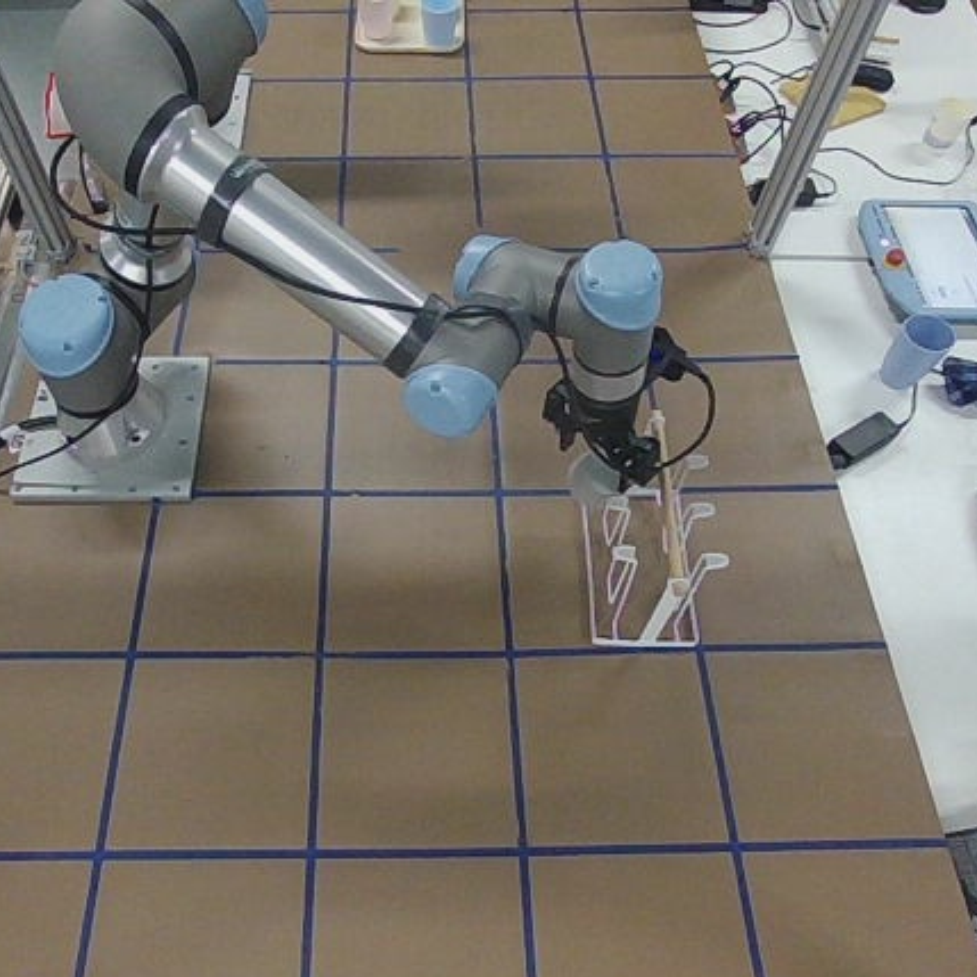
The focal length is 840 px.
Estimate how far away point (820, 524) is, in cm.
114.7
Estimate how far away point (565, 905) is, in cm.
91.6
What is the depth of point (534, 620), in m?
1.08
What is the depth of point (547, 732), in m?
1.01
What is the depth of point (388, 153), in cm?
154.2
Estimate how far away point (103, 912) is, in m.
0.92
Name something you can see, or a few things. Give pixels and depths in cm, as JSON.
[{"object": "aluminium frame post", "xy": [843, 53], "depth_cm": 111.3}]
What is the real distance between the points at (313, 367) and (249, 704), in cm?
53.7
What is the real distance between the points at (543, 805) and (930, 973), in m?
0.43
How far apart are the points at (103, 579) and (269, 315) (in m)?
0.51
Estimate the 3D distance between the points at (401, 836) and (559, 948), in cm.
20.3
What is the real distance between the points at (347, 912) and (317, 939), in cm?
4.1
